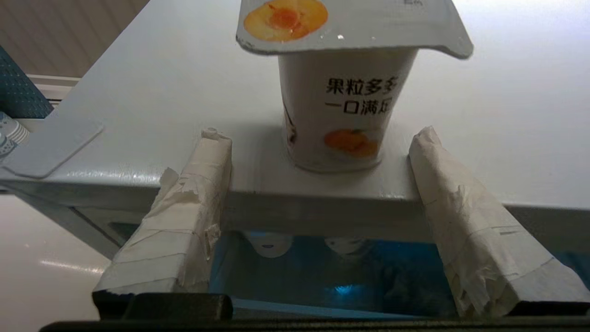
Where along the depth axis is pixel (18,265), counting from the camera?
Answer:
59.0 centimetres
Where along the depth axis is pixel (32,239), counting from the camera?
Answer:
62.2 centimetres
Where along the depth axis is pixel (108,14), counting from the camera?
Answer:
75.2 centimetres
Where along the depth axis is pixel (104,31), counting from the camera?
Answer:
79.5 centimetres
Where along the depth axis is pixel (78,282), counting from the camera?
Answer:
56.1 centimetres
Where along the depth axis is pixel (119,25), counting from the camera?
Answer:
77.7 centimetres
